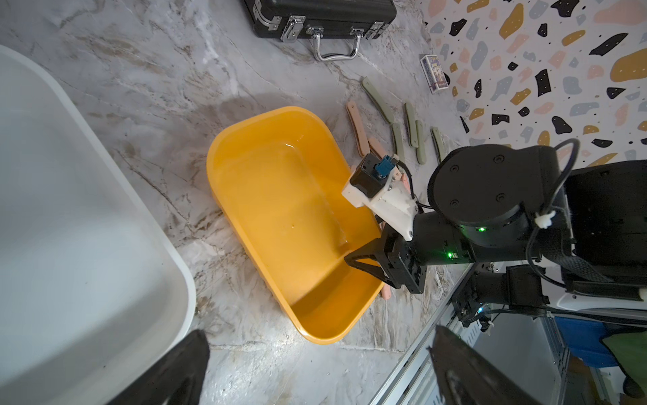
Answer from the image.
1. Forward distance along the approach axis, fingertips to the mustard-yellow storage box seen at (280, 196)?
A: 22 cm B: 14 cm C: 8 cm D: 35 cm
A: 22 cm
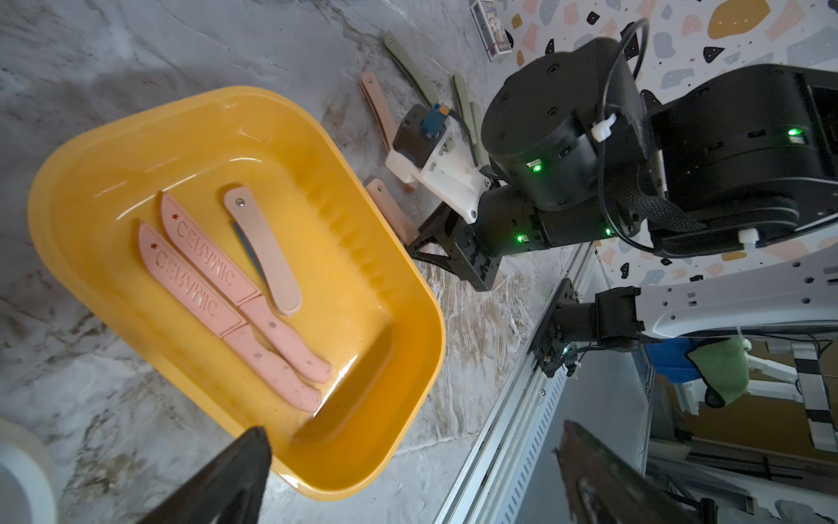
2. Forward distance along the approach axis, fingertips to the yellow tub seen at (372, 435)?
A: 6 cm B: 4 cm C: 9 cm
C: 9 cm
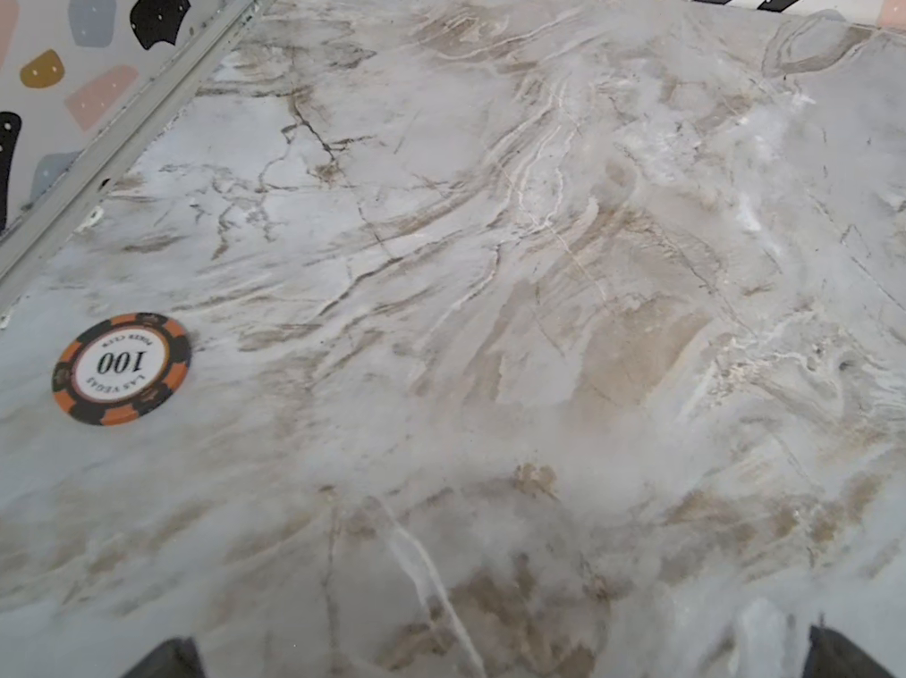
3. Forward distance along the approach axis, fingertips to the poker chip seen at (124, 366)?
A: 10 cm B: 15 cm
A: 10 cm
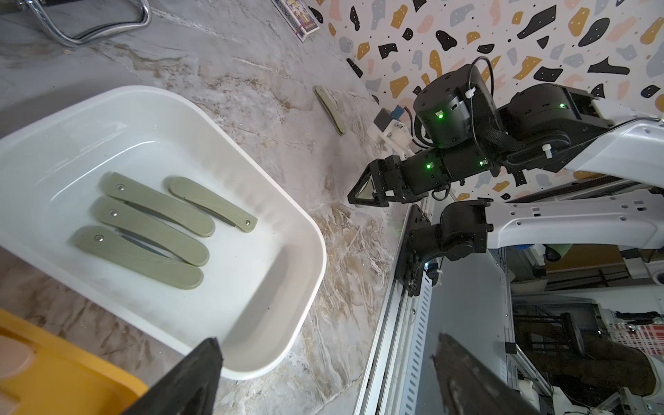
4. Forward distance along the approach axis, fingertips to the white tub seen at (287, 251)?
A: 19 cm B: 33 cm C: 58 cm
A: 19 cm
